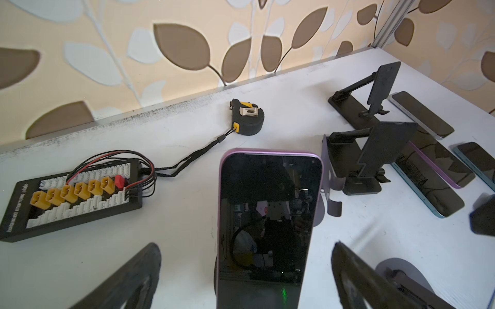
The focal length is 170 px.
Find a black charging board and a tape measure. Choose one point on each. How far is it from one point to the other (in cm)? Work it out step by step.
Black charging board: pixel (72, 195), depth ≈ 21.5 cm
Tape measure: pixel (247, 120), depth ≈ 31.1 cm
Offset in the image plane ≈ 24.3 cm
Depth offset = 31.1 - 21.5 = 9.6 cm
Total distance = √(offset in the image plane² + depth offset²) = √(24.3² + 9.6²) = 26.1 cm
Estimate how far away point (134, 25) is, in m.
0.264
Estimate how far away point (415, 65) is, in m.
0.641
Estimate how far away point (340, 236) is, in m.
0.252
